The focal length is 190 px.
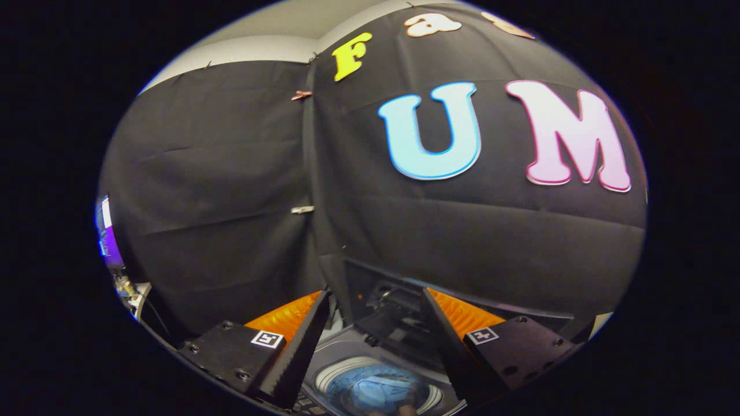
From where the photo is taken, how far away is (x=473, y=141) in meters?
0.392

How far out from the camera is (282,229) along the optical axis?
0.833m

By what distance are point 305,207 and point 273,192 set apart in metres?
0.181

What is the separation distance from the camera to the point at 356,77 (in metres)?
0.577

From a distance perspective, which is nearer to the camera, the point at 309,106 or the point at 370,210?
the point at 370,210

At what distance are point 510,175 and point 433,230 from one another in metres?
0.278

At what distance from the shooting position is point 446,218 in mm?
499

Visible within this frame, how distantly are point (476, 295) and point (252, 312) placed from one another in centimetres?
103.4

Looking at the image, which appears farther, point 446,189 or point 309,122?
point 309,122

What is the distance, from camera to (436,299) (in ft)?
0.407

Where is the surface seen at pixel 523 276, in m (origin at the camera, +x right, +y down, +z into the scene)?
(0.388, 0.183, 0.358)

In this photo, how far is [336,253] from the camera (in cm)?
87.9

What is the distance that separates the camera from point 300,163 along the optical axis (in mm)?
862

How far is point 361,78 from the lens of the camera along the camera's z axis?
22.22 inches

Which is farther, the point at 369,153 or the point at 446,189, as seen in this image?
the point at 369,153

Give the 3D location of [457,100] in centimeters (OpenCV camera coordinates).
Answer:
(21.6, -35.2, 37.7)

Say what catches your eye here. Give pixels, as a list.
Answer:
- washing machine (341,352)
- lit screen (107,237)

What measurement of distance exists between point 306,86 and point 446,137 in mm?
934
